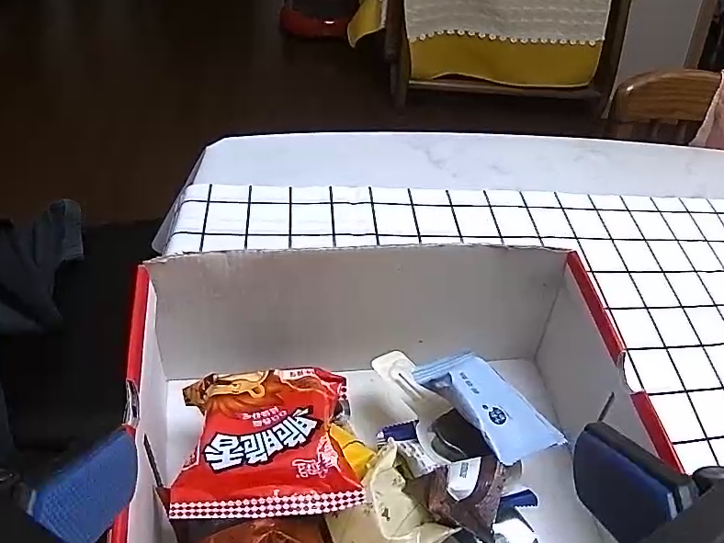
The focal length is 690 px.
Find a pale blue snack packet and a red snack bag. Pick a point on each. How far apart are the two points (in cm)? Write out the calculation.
Pale blue snack packet: pixel (468, 382), depth ≈ 39.5 cm
Red snack bag: pixel (264, 457), depth ≈ 35.5 cm
Difference across the image ≈ 11.9 cm
Depth difference = 39.5 - 35.5 = 4.0 cm
Distance = sqrt(difference across the image^2 + depth difference^2) = sqrt(11.9^2 + 4.0^2) = 12.6 cm
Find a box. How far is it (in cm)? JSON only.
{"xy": [529, 311], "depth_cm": 47.7}
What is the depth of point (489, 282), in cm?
45.6
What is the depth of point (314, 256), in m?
0.43
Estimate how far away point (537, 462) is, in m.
0.44
